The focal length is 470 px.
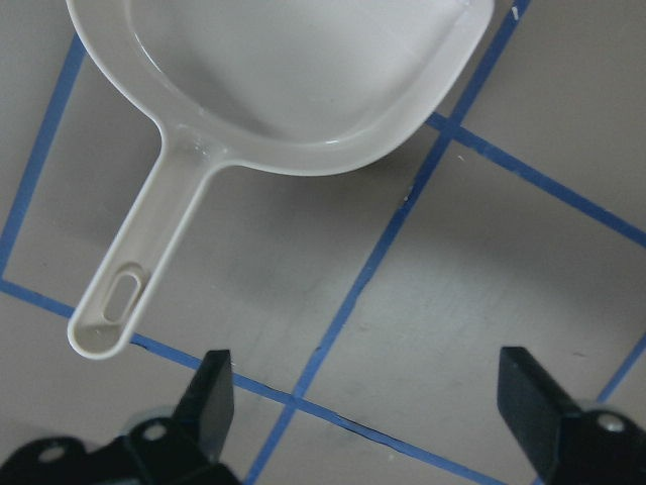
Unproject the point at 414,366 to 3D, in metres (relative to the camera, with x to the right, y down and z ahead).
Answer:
(0.066, 0.100, 0.377)

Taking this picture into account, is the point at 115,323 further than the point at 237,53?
No

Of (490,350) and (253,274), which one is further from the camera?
(490,350)

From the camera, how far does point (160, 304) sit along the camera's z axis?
1.135 ft

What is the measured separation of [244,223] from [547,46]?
239mm

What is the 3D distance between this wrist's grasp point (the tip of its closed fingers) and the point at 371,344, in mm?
214

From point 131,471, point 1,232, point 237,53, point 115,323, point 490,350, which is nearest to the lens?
point 131,471

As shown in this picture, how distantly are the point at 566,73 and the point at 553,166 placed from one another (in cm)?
6.4

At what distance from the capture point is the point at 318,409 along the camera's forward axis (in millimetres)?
382

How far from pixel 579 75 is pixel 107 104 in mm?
318

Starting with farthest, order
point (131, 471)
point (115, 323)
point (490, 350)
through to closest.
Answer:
point (490, 350) > point (115, 323) > point (131, 471)

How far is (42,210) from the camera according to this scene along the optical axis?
32.0 cm

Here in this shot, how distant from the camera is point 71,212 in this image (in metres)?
0.322

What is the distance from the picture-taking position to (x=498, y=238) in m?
0.353

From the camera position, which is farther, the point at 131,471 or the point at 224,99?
the point at 224,99

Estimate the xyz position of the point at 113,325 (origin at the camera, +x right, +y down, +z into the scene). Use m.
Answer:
(-0.120, 0.047, 0.261)

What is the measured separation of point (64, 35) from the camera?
292 millimetres

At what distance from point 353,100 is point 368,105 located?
0.42 inches

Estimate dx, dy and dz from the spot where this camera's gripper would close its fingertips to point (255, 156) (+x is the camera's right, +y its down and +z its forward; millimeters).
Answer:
(-54, -87, 109)

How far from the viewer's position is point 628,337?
0.386 m

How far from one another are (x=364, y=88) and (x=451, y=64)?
0.058 metres

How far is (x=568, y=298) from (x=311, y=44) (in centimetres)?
27.2

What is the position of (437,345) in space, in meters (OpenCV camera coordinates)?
(0.084, 0.082, 0.374)

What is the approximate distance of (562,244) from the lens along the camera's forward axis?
35.8 centimetres

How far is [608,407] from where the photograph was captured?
15.91 inches

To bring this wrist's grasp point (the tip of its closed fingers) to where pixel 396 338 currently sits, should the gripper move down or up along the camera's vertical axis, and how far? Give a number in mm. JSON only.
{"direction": "down", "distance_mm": 38}

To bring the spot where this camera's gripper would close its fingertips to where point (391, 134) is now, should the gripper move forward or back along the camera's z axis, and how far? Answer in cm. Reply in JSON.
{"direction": "forward", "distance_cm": 12.1}
